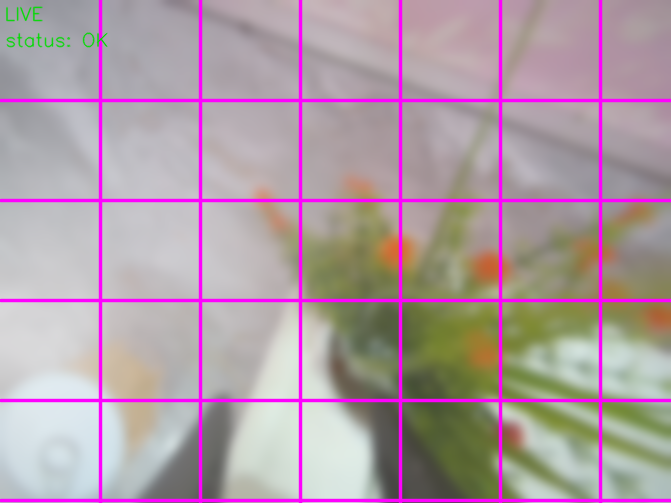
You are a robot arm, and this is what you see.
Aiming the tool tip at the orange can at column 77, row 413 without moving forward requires 12.7 cm left and 6.3 cm down.
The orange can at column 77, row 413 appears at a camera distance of 15.9 cm.
